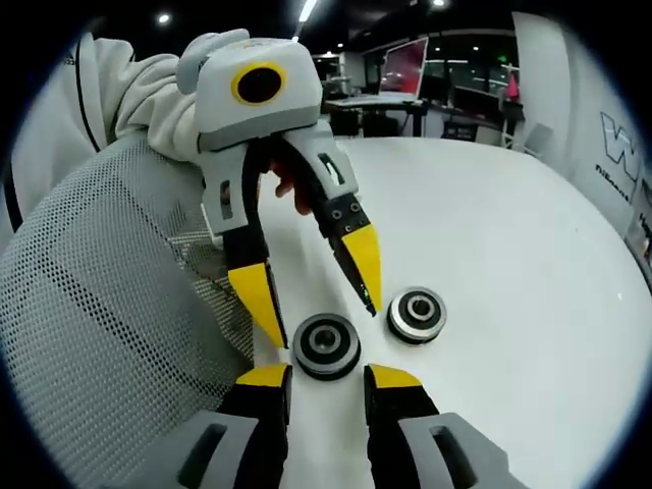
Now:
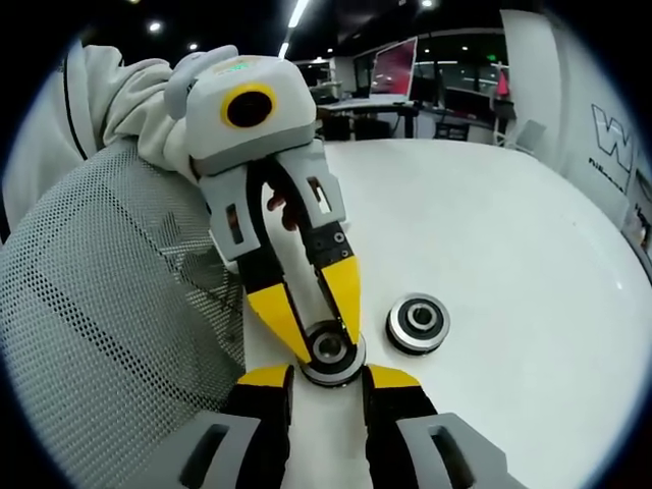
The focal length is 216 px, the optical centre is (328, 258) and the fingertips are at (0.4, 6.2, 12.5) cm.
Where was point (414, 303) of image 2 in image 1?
[413, 295]
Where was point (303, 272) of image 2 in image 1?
[305, 265]
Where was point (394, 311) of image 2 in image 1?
[395, 301]
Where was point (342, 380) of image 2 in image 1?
[338, 369]
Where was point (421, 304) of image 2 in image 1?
[420, 296]
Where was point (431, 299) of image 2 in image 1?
[429, 292]
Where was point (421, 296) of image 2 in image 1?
[420, 290]
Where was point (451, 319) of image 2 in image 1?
[448, 312]
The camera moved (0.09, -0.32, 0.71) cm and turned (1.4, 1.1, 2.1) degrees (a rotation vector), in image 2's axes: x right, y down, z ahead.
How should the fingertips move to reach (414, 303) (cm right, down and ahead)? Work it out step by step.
Match in image 1: (413, 295)
Lens distortion: small
Without the rotation = (413, 295) rotated by (-1.4, -1.1, -2.1) degrees = (410, 297)
Shift in y = 297 - 303 = -6 px, too small to triangulate
Depth ≈ 13.5 cm
Right of the camera ≈ 5.7 cm
Down from the camera ≈ 3.0 cm
From the fingertips = (right, down, depth) - fingertips = (5.7, 3.0, 13.5) - (0.4, 6.2, 12.5) = (5.3, -3.2, 1.0) cm
Would closing now pinch that exact spot? no
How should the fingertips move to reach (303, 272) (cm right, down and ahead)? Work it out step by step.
Match in image 1: (305, 265)
Lens distortion: small
Without the rotation = (305, 265) rotated by (-1.4, -1.1, -2.1) degrees = (301, 271)
Shift in x = 301 - 303 = -2 px, too small to triangulate
Depth ≈ 19.0 cm
Right of the camera = (x - centre x) × depth / focal length = (303 - 328) × 19.0 / 216 = -2.2 cm
Down from the camera = (y - centre y) × depth / focal length = (272 - 258) × 19.0 / 216 = 1.2 cm
From the fingertips = (right, down, depth) - fingertips = (-2.2, 1.2, 19.0) - (0.4, 6.2, 12.5) = (-2.6, -5.0, 6.5) cm
Would closing now pinch that exact spot? no
